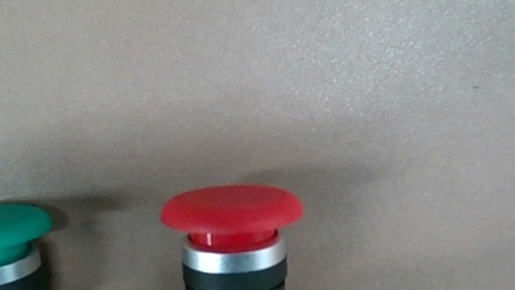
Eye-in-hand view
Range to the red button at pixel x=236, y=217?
approximately 0.138 metres
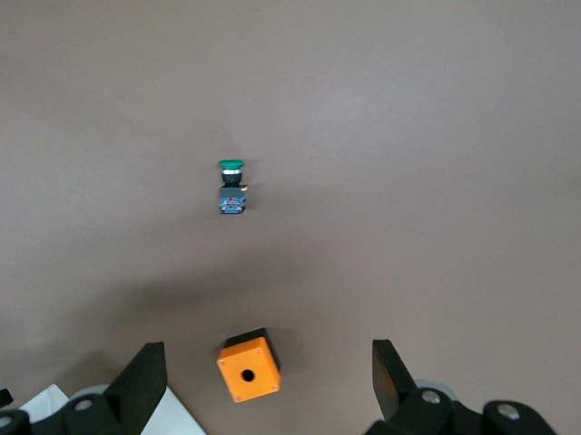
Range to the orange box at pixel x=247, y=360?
approximately 0.528 metres
